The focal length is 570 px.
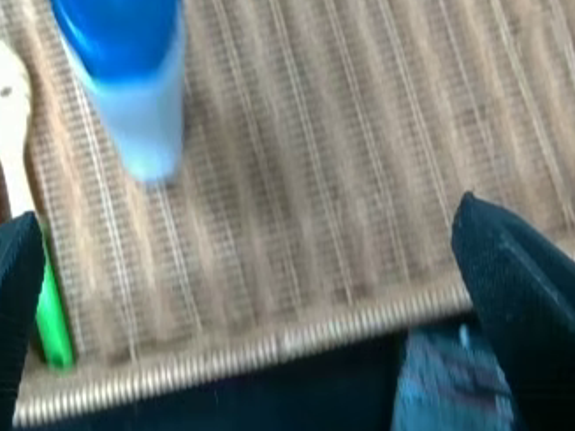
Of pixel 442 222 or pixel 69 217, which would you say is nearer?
pixel 69 217

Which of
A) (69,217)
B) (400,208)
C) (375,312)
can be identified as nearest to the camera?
(375,312)

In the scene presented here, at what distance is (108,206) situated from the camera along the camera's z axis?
29.4 centimetres

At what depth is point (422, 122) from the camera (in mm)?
319

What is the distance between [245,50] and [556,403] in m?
0.257

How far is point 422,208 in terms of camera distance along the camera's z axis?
313 millimetres

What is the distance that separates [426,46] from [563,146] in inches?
3.53

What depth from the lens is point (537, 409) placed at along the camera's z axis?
0.323 ft

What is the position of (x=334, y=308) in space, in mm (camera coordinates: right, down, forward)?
(24, 49, 302)

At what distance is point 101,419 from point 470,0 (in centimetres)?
30.1

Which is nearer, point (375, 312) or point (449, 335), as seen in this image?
point (375, 312)

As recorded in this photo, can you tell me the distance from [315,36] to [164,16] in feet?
0.604

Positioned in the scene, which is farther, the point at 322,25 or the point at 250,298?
the point at 322,25

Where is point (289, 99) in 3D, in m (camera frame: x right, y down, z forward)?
(0.000, -0.062, 0.312)

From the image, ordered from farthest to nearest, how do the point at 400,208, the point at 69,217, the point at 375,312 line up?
1. the point at 400,208
2. the point at 69,217
3. the point at 375,312

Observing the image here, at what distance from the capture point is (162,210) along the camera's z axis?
0.297 metres

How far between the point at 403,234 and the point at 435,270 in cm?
2.4

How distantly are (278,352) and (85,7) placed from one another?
0.496 ft

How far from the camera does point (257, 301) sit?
0.978 feet

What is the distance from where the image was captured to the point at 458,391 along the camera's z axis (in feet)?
0.968

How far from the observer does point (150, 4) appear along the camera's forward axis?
142 mm

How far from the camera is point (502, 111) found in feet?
1.066

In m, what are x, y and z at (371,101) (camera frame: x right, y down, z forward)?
(0.043, -0.061, 0.317)
